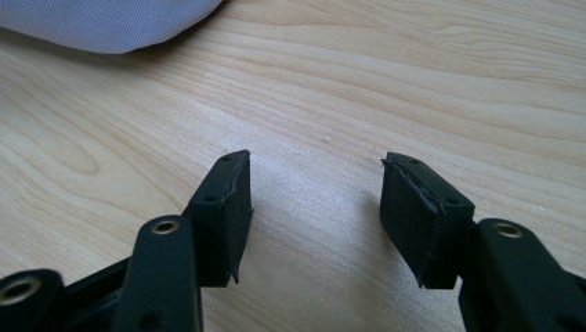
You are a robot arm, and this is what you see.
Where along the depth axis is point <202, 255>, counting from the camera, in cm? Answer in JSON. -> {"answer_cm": 7}
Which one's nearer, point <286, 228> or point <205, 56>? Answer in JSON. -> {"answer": "point <286, 228>"}
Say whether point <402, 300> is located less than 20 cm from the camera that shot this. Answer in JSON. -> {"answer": true}
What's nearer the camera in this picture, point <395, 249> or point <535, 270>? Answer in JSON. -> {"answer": "point <535, 270>"}
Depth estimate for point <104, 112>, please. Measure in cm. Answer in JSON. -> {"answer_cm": 13}
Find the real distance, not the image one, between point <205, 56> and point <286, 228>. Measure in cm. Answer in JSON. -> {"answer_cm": 10}
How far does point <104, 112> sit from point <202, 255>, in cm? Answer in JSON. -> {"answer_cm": 10}
